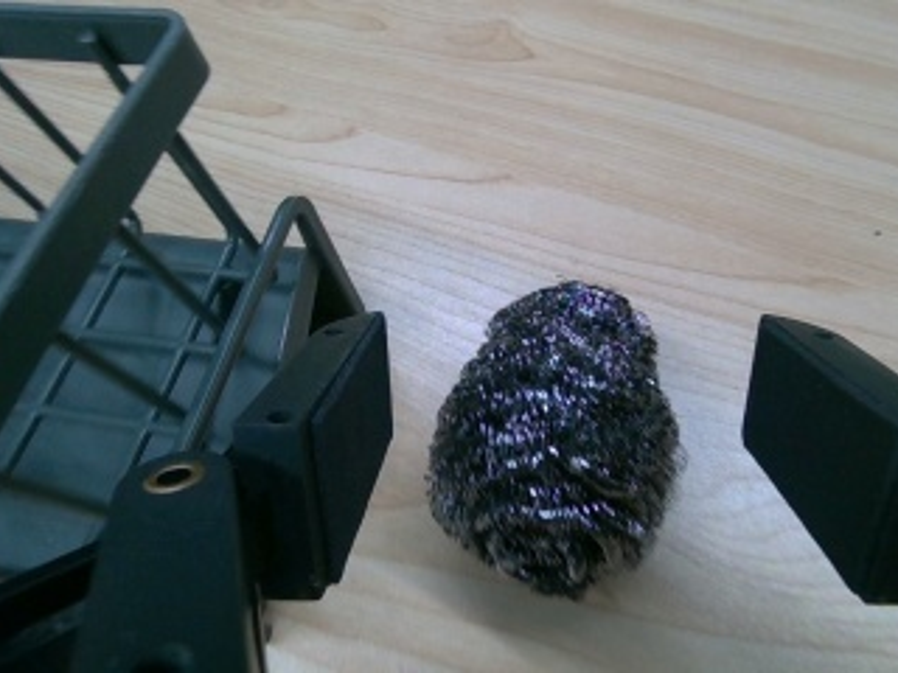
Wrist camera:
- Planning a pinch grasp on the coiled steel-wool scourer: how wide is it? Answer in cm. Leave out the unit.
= 4.8
